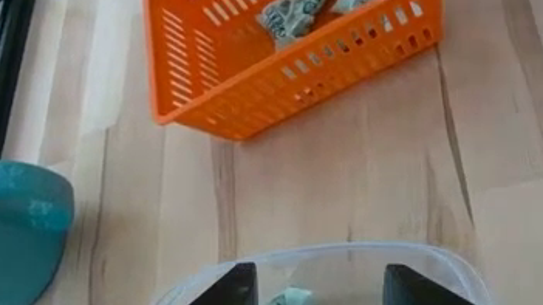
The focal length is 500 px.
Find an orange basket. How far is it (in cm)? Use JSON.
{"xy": [232, 85], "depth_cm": 23.2}
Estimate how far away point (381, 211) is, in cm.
23.4
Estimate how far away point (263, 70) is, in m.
0.227
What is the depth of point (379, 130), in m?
0.248
